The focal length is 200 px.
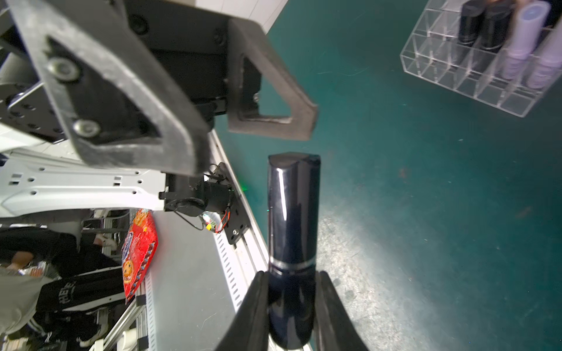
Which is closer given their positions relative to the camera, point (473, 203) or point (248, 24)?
point (248, 24)

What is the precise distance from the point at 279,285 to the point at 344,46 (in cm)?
42.6

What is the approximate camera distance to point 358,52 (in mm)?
362

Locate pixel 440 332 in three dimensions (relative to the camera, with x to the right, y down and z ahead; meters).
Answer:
(0.166, 0.163, 0.213)

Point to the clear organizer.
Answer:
(474, 76)

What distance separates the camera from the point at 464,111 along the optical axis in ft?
0.81

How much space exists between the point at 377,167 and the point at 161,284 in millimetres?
659

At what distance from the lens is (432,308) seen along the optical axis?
0.22 metres

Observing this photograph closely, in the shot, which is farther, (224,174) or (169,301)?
(169,301)

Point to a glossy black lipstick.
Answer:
(293, 213)

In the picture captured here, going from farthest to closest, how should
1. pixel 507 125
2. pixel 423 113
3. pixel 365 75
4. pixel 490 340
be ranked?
pixel 365 75, pixel 423 113, pixel 507 125, pixel 490 340

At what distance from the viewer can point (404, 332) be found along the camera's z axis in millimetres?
231

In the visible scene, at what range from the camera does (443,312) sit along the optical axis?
21.6 centimetres

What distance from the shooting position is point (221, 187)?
44.2cm

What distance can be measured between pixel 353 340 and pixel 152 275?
2.506 feet

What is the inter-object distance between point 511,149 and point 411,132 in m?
0.10

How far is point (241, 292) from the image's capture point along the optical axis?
39.0 centimetres

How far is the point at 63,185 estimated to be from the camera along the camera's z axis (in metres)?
0.28

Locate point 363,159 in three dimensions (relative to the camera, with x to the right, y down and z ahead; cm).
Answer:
(12.1, -1.7, 30.9)
